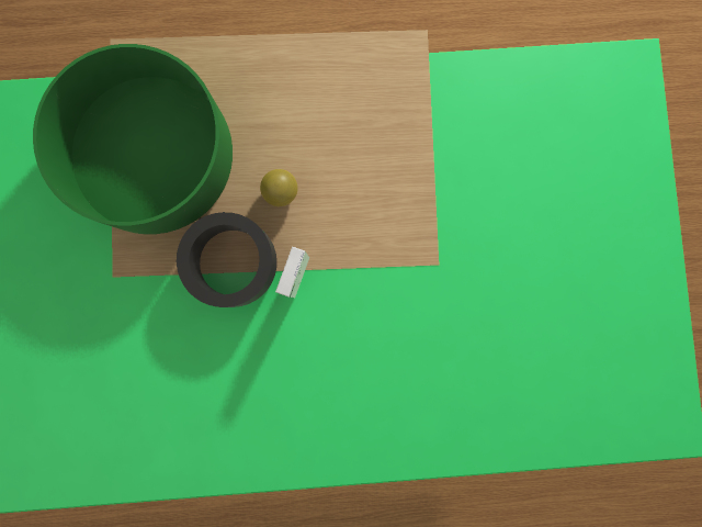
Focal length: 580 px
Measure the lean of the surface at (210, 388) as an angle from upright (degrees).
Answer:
Around 90°
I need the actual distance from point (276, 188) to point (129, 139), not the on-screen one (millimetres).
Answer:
Around 193mm
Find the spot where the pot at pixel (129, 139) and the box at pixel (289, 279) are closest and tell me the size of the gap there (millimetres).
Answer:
Around 113mm
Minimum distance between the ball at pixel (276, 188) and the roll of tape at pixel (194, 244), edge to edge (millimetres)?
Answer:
Around 28mm
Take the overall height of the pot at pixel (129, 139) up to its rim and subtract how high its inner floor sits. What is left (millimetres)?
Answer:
Around 78mm
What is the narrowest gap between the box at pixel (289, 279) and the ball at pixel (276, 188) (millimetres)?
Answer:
Around 55mm
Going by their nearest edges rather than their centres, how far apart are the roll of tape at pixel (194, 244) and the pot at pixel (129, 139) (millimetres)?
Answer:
Around 13mm
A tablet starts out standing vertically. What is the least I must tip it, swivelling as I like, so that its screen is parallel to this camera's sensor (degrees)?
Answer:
Around 86°
